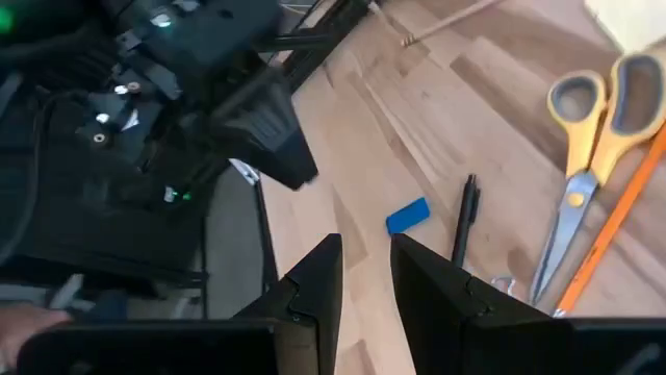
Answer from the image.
Give me the range from the camera to the spot at pixel (549, 304).
Answer:
22.8 cm
Give me the range from the camera to the spot at pixel (475, 74).
Answer:
34.1 cm
Give me the range from the camera to the spot at pixel (299, 251).
Answer:
42.1 cm
Give me the range from the camera to the spot at pixel (423, 114).
Answer:
36.9 cm
